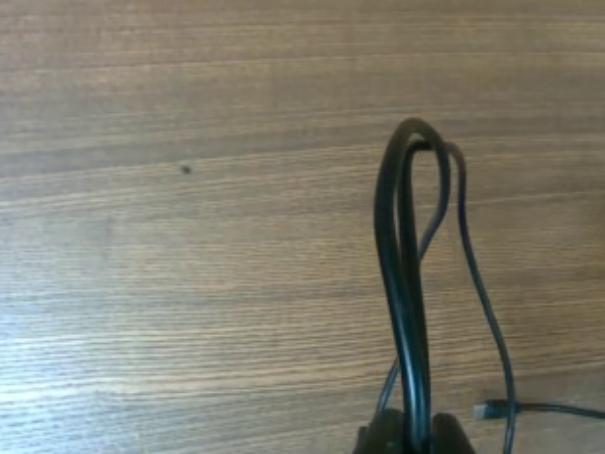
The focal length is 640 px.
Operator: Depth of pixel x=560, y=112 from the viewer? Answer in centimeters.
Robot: about 40.3 centimeters
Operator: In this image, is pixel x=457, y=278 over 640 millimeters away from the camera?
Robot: no
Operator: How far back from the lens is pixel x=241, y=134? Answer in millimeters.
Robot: about 396 millimeters
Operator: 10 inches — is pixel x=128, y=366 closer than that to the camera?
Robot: no
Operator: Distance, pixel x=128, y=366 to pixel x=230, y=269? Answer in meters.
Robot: about 0.071 meters
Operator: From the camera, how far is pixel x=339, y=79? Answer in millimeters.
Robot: about 410 millimeters
